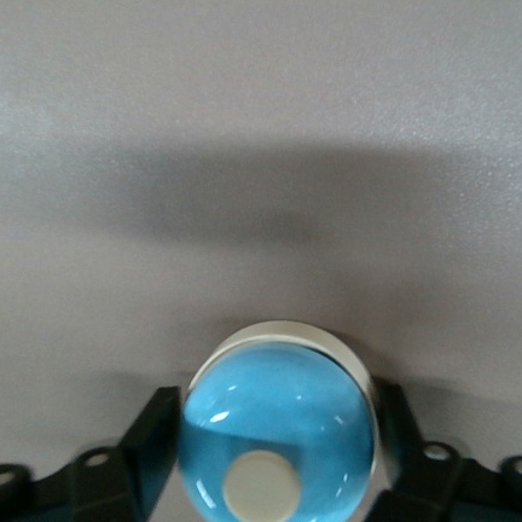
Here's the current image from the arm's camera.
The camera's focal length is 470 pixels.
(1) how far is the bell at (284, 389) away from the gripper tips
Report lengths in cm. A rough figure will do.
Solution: About 4 centimeters straight-line.
